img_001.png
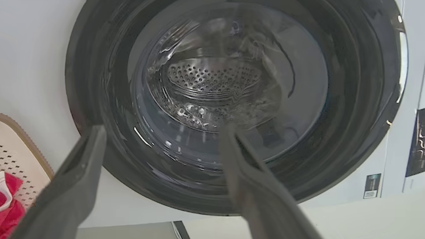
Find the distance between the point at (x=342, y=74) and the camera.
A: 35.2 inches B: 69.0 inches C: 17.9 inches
C

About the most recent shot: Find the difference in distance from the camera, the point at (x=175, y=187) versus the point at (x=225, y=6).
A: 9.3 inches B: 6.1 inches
B

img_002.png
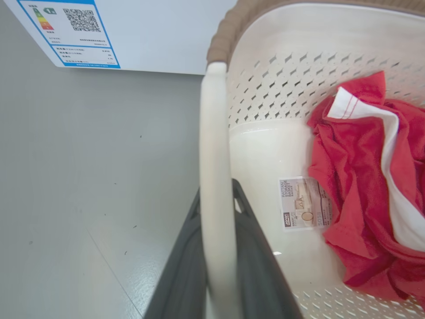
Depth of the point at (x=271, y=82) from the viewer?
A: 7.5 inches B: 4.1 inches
A

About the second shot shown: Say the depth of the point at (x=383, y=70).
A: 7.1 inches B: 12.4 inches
A

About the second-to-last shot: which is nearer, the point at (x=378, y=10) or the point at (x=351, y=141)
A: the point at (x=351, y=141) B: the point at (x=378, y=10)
B

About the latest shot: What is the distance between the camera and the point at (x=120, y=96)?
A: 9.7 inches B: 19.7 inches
A

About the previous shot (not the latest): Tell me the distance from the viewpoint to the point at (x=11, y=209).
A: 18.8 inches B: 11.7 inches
A

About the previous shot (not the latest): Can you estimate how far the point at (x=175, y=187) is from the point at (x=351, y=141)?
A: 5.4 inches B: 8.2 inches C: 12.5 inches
C

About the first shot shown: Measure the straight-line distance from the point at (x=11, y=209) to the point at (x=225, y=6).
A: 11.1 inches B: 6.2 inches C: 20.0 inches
C

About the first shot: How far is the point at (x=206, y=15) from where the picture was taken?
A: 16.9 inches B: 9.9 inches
A

